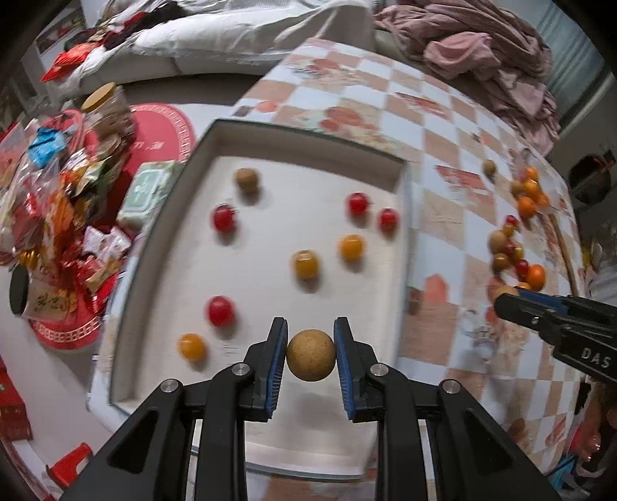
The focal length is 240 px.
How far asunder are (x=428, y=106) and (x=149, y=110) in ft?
2.530

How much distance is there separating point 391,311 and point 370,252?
0.059m

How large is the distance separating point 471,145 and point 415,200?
0.207 meters

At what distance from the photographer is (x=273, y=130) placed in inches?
8.38

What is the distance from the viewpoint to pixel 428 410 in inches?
2.44

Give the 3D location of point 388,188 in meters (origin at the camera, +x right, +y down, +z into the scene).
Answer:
(0.084, -0.081, 0.240)

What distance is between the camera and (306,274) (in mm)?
182

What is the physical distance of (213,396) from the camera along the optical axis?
0.204 ft

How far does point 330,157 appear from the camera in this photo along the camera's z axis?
234 mm

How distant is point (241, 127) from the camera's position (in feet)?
0.698

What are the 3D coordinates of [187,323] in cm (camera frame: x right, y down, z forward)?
(-10.1, 5.0, 17.3)

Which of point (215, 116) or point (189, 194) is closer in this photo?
point (189, 194)

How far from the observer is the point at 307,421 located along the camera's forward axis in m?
0.161

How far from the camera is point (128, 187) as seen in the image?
0.378 metres

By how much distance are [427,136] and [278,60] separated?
0.865 m

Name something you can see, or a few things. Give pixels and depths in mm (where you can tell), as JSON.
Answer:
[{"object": "jar", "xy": [107, 111]}, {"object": "white tray", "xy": [269, 442], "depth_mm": 151}, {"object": "tan round longan", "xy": [311, 360], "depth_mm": 105}]

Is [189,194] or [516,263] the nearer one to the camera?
[189,194]

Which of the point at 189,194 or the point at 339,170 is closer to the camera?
the point at 189,194
